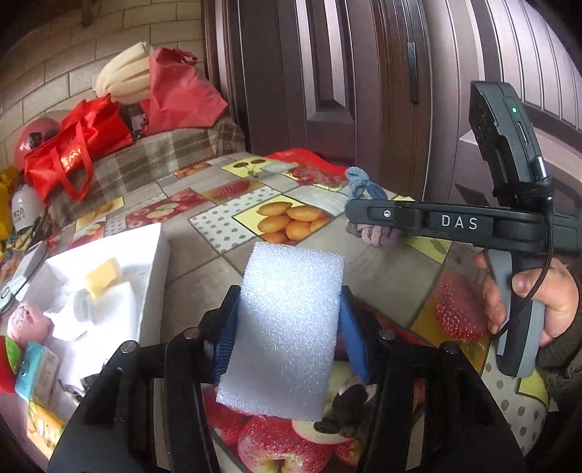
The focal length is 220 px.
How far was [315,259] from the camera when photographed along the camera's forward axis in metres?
0.12

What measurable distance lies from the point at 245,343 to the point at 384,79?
53.3cm

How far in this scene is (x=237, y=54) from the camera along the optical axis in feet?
2.02

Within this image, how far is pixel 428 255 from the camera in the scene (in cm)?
22.5

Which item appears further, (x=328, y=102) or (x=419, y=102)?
(x=328, y=102)

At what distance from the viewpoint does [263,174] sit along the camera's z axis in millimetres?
484

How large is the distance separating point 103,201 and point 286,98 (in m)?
0.78

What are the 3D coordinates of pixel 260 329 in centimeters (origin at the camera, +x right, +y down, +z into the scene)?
(-1.3, 4.4, 10.0)

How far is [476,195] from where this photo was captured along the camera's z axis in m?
0.42

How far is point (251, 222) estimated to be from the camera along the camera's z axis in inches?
12.68

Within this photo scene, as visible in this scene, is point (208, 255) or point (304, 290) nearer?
point (304, 290)

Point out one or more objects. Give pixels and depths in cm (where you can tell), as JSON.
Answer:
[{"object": "brown door", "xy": [346, 91], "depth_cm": 59.0}, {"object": "pink plush", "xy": [26, 324]}, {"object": "white foam block", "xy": [287, 328], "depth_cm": 10.2}, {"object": "white tray", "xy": [153, 262], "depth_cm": 19.4}, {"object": "dark crumpled cloth", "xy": [349, 404], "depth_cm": 10.1}]

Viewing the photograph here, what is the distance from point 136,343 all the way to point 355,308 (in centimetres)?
9.6

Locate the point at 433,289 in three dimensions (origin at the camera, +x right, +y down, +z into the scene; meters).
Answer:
(0.145, 0.052, 0.186)

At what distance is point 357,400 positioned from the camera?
0.334ft

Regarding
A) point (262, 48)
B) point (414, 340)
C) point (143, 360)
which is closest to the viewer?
point (143, 360)

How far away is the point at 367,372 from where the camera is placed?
0.07 metres

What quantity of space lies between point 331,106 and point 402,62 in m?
0.37
